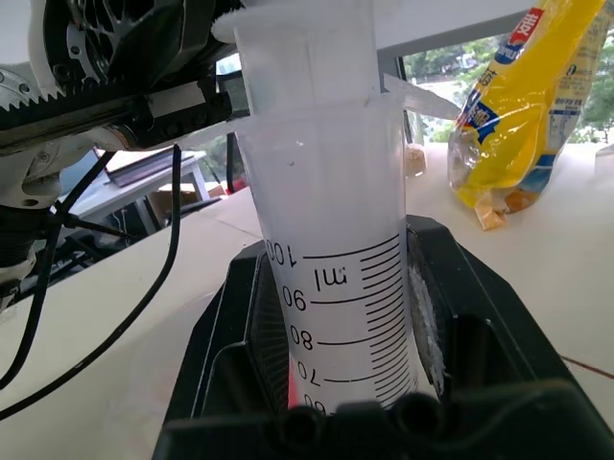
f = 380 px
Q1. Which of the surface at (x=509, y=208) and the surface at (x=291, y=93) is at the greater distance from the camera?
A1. the surface at (x=509, y=208)

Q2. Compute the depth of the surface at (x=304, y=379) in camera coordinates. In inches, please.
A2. 3.5 inches

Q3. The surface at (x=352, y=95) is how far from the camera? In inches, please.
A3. 2.8 inches

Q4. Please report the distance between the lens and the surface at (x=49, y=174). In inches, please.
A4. 8.3 inches

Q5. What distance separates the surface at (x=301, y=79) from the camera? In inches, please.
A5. 2.7 inches

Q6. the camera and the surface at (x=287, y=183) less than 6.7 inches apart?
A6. yes

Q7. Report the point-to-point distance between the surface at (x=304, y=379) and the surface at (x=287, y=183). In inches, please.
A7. 1.8 inches

